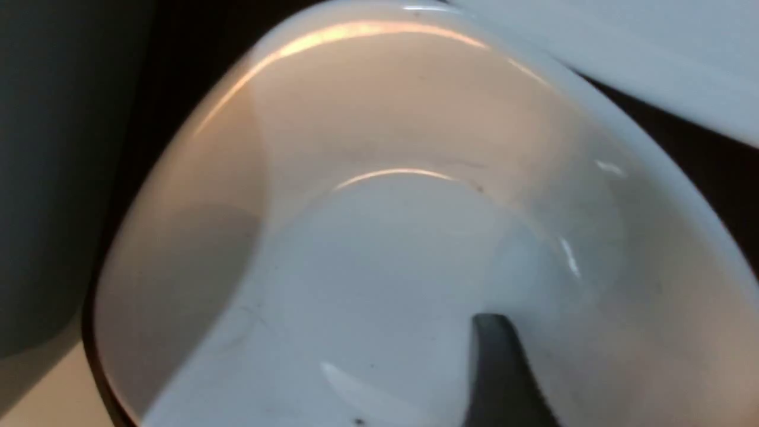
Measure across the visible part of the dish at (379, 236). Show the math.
True size ≈ 13.2 cm
Edge pixels: (127, 213), (714, 213)
Apparent size = 714 - 127 = 587 px
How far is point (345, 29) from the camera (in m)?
0.118
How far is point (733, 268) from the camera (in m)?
0.107
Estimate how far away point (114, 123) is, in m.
0.127
